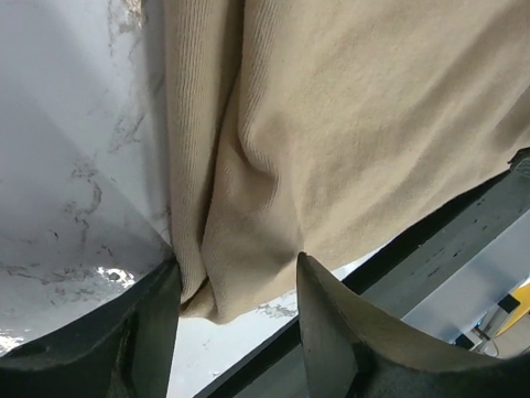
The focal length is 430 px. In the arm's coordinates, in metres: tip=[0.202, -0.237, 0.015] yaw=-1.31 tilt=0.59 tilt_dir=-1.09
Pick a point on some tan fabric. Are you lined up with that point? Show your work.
Tan fabric: at (355, 82)
Where the gripper would land: (235, 264)
Offset right in the picture: about 0.045 m
Offset up in the picture: about 0.054 m
Picture right, in the arm's axes = (cos(yaw), sin(yaw)) = (cos(-1.31), sin(-1.31)) = (0.258, -0.966)
Picture up, in the arm's axes = (-sin(yaw), cos(yaw)) = (0.966, 0.258)
Move = offset right * picture right + offset up * picture up = 0.045 * (0.258, -0.966) + 0.054 * (0.966, 0.258) = (0.064, -0.030) m
New position = tip + move = (0.202, -0.237) + (0.064, -0.030) = (0.266, -0.267) m
Length of the move = sqrt(0.064^2 + (-0.030)^2) = 0.071 m
Lined up (within 0.02 m)? 0.071 >= 0.02, so no
